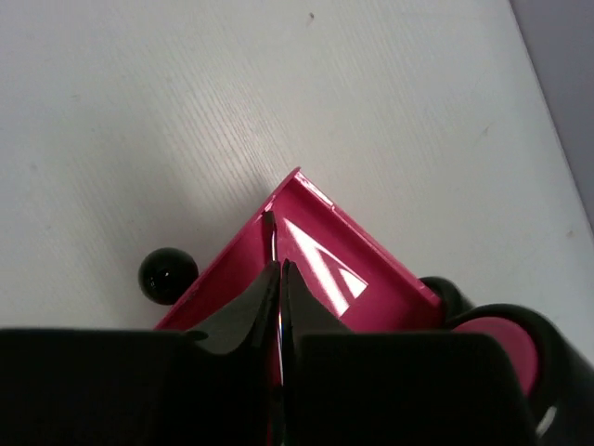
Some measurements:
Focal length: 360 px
### which one is more distant pixel (178,321) or pixel (405,124)
pixel (405,124)

### which one is more distant pixel (244,242) or pixel (317,119)
pixel (317,119)

### which one is more distant pixel (422,163) or pixel (203,81)
pixel (422,163)

### depth of pixel (257,45)
No need to be exact.
10 in.

### Can you estimate how far pixel (244,242) is from pixel (257,45)? No need to be exact.
Close to 6 in.

### How far are pixel (405,124) and pixel (203,81) from each other? No need to be exact.
They're about 6 in apart.

### How far would I have to move to get from pixel (422,163) to pixel (178,321) in a straight line? No need to be exact.
roughly 9 in

